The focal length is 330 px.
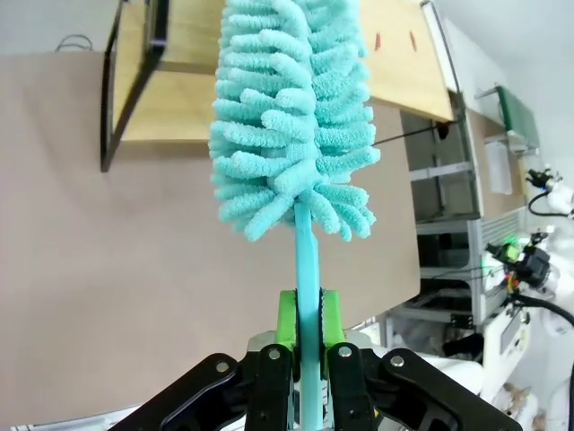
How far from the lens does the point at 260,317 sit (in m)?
0.595

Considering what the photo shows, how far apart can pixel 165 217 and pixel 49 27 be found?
1388 millimetres

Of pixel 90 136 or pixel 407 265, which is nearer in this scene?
pixel 90 136

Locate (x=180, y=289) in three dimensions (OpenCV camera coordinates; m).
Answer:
(-0.177, 0.115, 0.511)

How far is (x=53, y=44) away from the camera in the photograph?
105.2cm

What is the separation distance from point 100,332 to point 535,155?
2.922m

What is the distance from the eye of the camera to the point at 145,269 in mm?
479

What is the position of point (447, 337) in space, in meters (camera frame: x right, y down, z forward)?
(1.499, 1.098, 2.674)

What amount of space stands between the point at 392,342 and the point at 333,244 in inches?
72.21

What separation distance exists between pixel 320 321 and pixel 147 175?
1.475 feet

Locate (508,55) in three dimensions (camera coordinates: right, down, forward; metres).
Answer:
(2.077, -1.552, 2.280)

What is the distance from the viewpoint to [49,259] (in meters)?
0.391

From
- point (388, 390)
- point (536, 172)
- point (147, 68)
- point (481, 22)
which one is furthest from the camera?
point (481, 22)

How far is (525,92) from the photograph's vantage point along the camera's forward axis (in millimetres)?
2394

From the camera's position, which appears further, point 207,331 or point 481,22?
point 481,22

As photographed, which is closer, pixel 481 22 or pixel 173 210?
pixel 173 210

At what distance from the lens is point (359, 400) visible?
7.9cm

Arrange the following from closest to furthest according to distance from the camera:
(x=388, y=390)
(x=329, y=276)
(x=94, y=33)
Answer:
(x=388, y=390) < (x=329, y=276) < (x=94, y=33)

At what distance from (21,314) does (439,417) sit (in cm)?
53.0

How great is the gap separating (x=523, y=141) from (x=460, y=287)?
1.139m

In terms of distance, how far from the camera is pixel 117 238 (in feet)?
1.500

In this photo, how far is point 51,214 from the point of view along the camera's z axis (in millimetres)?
396

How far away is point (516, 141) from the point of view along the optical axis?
5.318 feet
